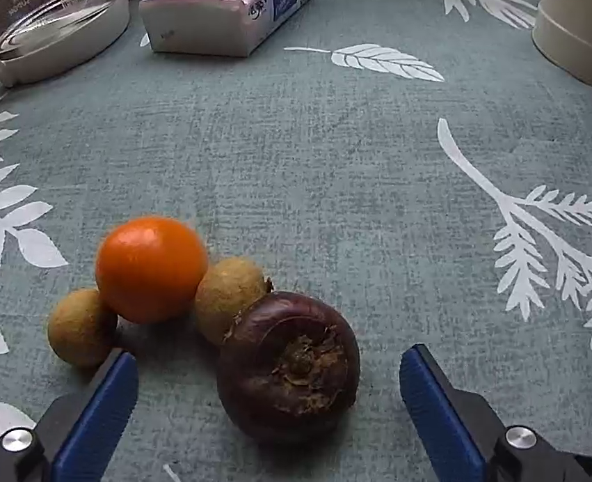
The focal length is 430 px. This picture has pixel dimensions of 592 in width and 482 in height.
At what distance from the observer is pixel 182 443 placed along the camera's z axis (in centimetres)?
12.2

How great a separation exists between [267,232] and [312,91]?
102mm

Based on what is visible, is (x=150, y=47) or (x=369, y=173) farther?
(x=150, y=47)

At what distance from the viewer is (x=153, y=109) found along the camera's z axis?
23.8 centimetres

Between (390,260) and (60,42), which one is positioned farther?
(60,42)

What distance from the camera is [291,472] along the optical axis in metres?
0.114

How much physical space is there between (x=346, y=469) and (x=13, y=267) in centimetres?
17.1

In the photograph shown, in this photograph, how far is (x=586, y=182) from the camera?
17.3 cm

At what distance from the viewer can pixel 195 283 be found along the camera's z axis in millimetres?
140

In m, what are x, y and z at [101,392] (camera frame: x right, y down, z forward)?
(-0.045, 0.035, 0.088)

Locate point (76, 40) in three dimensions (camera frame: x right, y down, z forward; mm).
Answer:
(-189, -176, 310)

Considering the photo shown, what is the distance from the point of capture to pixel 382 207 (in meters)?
0.175

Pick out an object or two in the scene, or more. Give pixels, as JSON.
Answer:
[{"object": "dark brown water chestnut", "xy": [287, 368]}]

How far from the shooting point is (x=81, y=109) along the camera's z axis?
25.1cm

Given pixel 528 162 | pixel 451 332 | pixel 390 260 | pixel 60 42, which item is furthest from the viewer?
pixel 60 42

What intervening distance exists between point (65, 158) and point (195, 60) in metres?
0.118

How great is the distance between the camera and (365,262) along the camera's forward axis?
157mm
